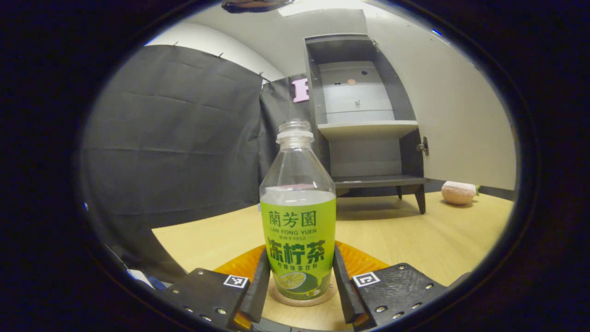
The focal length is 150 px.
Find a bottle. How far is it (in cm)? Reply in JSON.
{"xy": [297, 188], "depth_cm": 10.2}
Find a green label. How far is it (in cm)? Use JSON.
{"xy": [300, 226], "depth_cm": 9.4}
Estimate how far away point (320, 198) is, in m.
0.101
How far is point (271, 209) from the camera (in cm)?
10.1
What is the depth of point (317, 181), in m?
0.107
